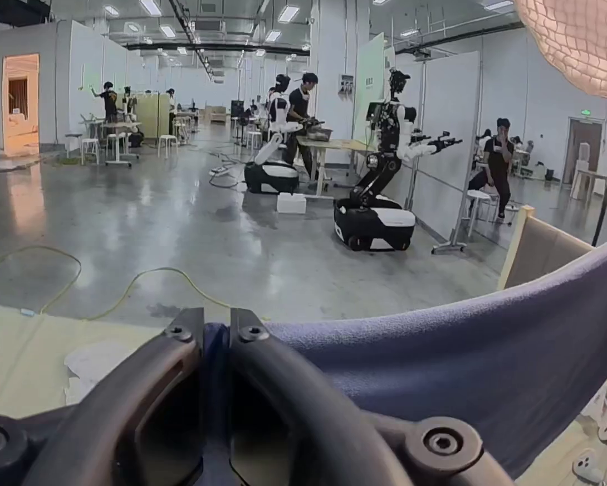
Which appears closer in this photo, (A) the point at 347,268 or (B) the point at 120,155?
(A) the point at 347,268

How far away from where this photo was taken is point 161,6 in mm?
5155

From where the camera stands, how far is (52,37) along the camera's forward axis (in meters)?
3.881

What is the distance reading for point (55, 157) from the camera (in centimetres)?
441.9

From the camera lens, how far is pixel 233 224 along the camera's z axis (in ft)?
9.823

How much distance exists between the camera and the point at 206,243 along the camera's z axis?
8.271 feet

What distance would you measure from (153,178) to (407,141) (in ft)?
11.364

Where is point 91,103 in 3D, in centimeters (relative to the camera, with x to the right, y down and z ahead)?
(-445.4, -289.4, 515.9)

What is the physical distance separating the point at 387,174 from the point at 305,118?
1680 millimetres

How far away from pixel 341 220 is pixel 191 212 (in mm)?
1526

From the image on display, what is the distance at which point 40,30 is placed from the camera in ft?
12.206

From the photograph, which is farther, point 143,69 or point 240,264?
point 143,69

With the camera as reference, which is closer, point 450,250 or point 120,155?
point 450,250

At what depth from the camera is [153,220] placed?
2.770 metres

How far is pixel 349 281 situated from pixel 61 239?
7.513ft

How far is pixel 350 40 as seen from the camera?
4.997 metres

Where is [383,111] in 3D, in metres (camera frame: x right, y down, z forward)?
(0.709, -1.034, 2.440)

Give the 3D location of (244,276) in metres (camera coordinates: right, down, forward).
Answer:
(-0.393, 0.234, 2.128)

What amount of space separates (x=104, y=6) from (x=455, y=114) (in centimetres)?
731.7

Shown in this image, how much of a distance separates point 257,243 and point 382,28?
6.663m

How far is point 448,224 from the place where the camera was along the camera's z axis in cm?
292.6

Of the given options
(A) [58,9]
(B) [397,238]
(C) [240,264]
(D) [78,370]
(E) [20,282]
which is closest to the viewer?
(D) [78,370]

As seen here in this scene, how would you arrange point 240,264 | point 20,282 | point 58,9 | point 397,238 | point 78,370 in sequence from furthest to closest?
1. point 58,9
2. point 397,238
3. point 240,264
4. point 20,282
5. point 78,370
